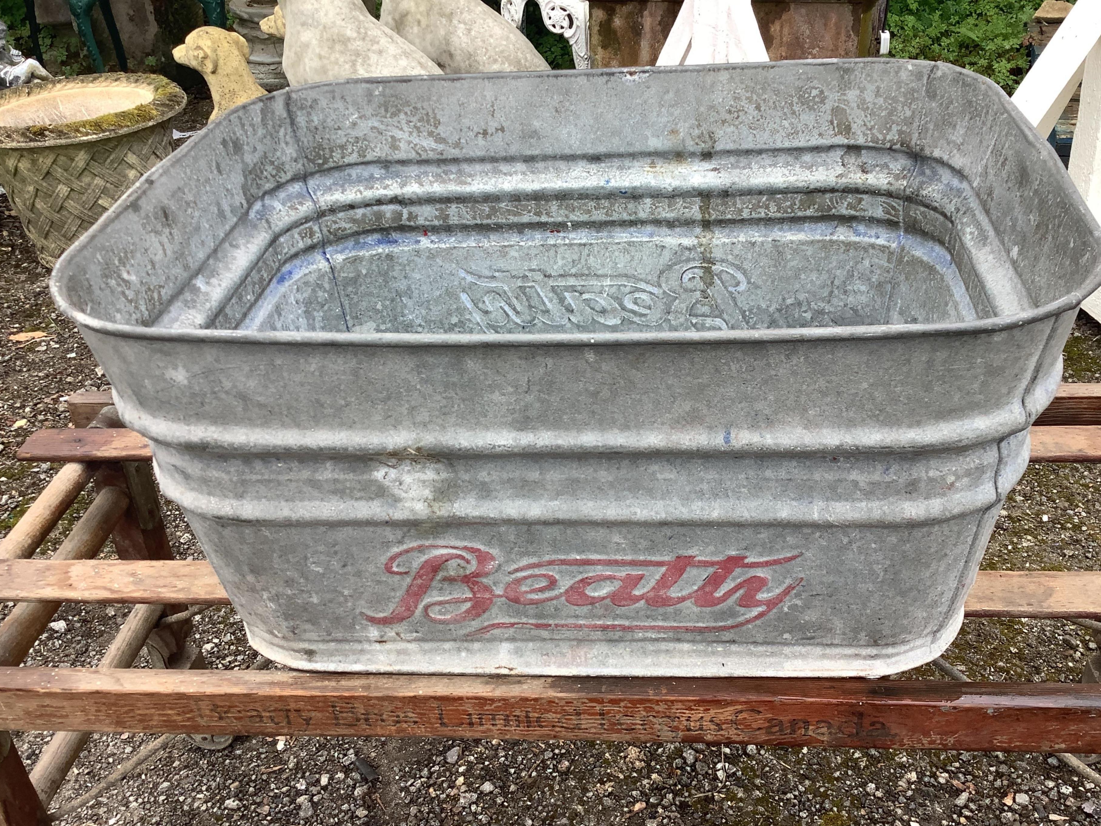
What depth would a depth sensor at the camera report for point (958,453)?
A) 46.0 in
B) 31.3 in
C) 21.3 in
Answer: B
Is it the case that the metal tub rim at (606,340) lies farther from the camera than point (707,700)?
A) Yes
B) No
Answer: B
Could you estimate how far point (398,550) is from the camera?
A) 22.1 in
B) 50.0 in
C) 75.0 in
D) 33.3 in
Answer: D
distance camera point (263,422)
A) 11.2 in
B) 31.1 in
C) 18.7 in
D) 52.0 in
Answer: B
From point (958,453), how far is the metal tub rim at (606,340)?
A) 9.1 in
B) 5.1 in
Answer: A
